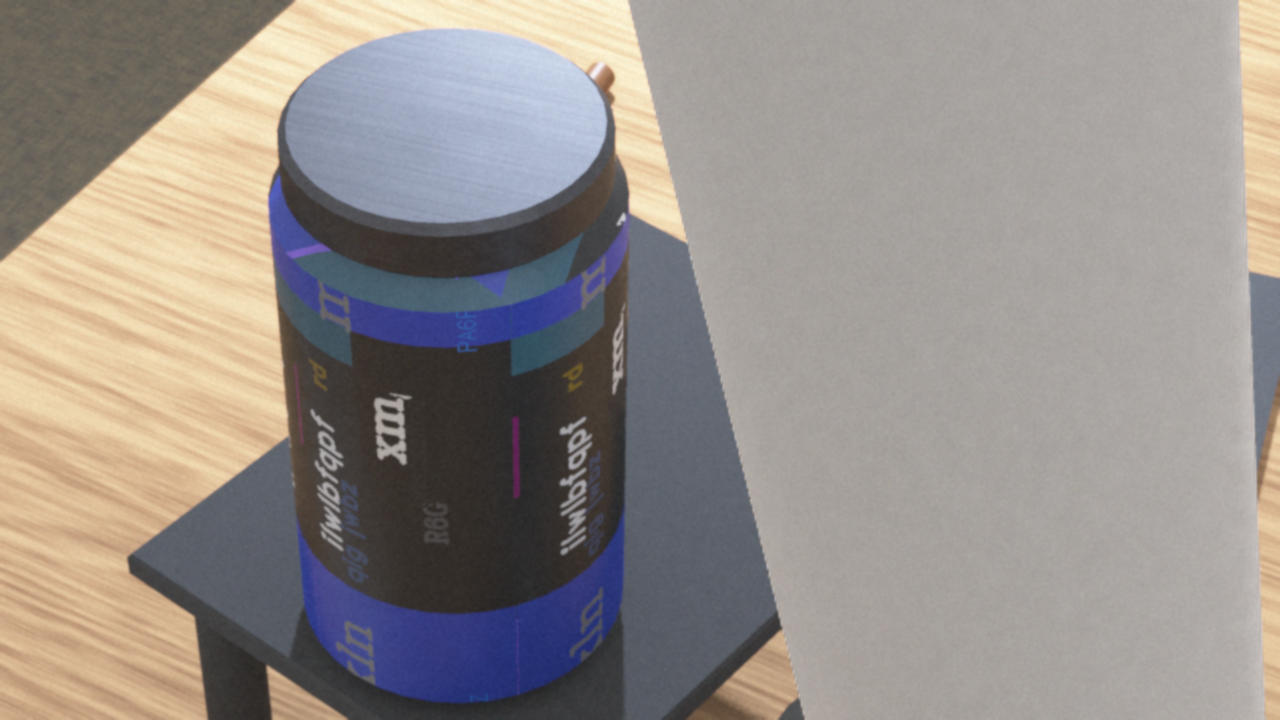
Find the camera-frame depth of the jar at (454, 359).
around 615 mm
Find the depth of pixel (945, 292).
around 382 mm
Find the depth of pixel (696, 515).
around 745 mm
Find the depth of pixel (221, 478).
around 858 mm
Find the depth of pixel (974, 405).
around 400 mm
